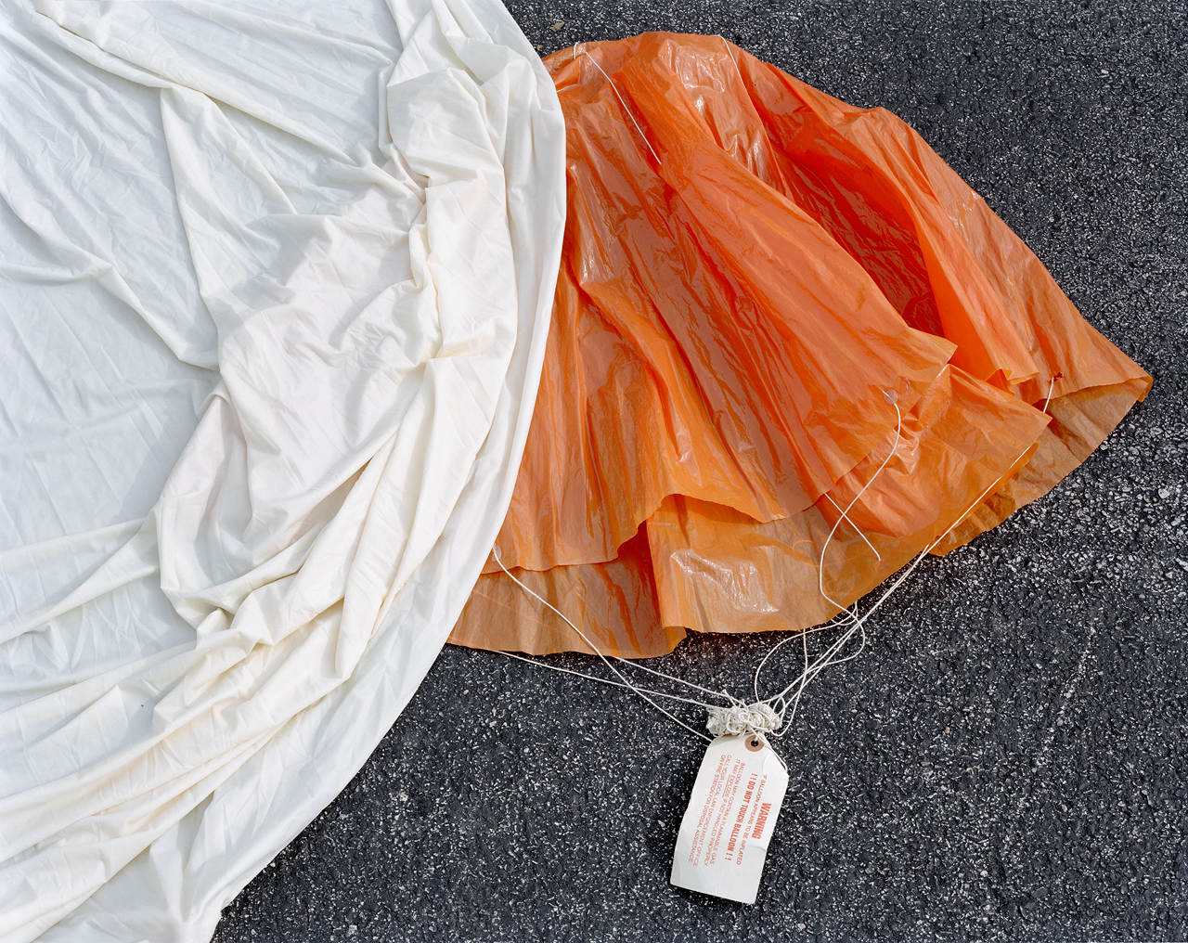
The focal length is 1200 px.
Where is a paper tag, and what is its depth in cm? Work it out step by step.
Pixel: (729, 819)
Opposite edges: (709, 893), (754, 734)
Size in pixels = sqrt((754 - 709)^2 + (893 - 734)^2) = 165 px
Real size: about 12.4 cm
Distance from the camera = focal length * real size / size in pixels = 1200 * 12.4 / 165 = 90.2 cm
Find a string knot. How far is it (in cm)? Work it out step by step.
Pixel: (742, 720)
Opposite edges: (705, 722), (779, 716)
Size in pixels = sqrt((779 - 705)^2 + (722 - 716)^2) = 74 px
Real size: about 5.7 cm
Distance from the camera = focal length * real size / size in pixels = 1200 * 5.7 / 74 = 92.4 cm
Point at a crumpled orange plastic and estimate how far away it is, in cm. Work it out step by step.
Pixel: (768, 361)
Opposite edges: (535, 651), (936, 157)
Size in pixels = sqrt((936 - 535)^2 + (651 - 157)^2) = 636 px
Real size: about 52.7 cm
Distance from the camera = focal length * real size / size in pixels = 1200 * 52.7 / 636 = 99.4 cm
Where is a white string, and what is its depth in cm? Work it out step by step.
Pixel: (879, 602)
Opposite edges: (772, 734), (1057, 374)
Size in pixels = sqrt((1057 - 772)^2 + (734 - 374)^2) = 459 px
Real size: about 37.1 cm
Distance from the camera = focal length * real size / size in pixels = 1200 * 37.1 / 459 = 97.0 cm
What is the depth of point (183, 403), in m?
0.980
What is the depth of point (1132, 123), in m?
1.244
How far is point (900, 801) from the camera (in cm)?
91.6
